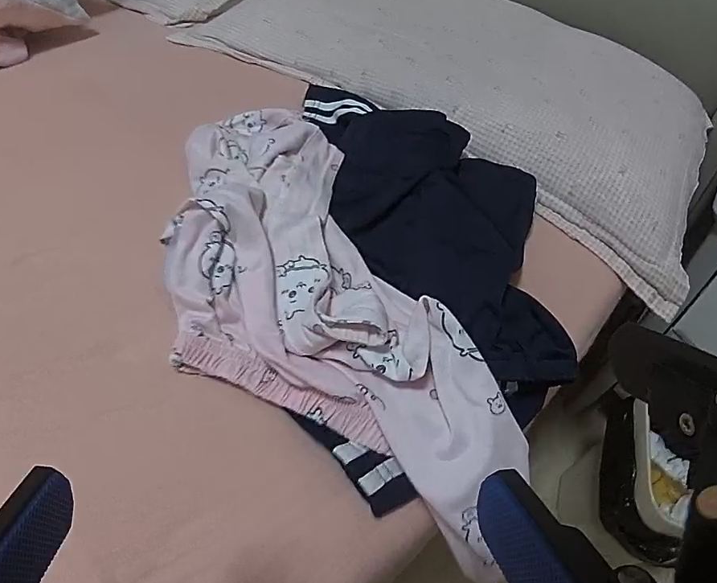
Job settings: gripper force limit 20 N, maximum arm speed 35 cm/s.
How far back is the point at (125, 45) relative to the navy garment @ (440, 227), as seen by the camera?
0.281 m
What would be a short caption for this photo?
Rumpled clothes on a bed
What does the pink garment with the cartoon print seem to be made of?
It seems to be made of soft, thin fabric.
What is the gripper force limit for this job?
20 N
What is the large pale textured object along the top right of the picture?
It is a pillow in a light, textured cover.
